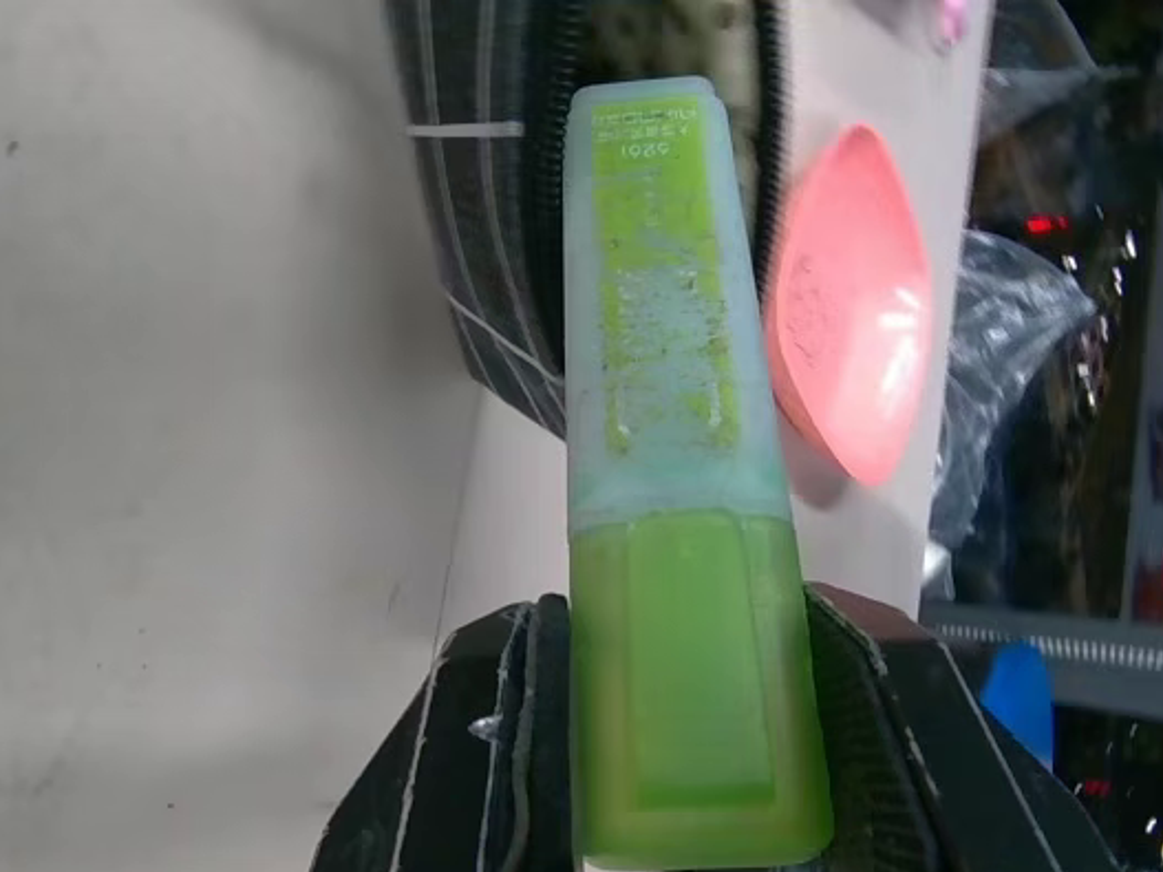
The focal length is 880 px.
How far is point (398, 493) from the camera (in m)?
0.235
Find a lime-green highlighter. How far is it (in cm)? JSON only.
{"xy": [702, 767], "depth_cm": 7.8}
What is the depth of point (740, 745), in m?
0.078
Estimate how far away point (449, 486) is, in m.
0.249
